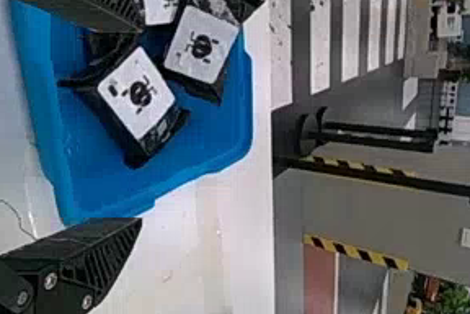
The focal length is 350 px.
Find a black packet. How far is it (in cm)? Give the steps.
Location: (119, 87)
Endpoints: (88, 50), (166, 141)
Apparent span = √((166 − 88)² + (141 − 50)²) = 120 px
Real span ≈ 10.8 cm
Depth = focal length × real span ÷ apparent span = 350 × 10.8 ÷ 120 = 31.5 cm
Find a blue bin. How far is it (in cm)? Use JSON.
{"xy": [101, 190], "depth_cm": 29.3}
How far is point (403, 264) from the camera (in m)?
2.443
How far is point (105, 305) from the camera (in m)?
0.360
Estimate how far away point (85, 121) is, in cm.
31.2
